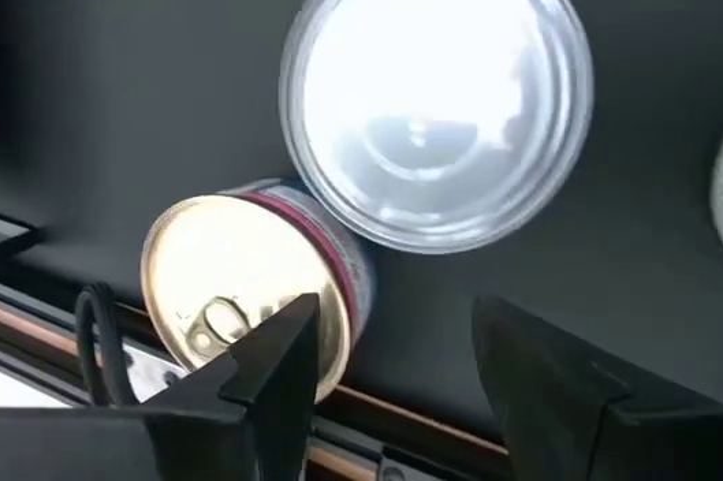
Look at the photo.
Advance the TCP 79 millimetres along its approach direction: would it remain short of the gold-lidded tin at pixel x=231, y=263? no
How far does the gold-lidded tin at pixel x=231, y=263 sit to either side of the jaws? 50 millimetres to the left
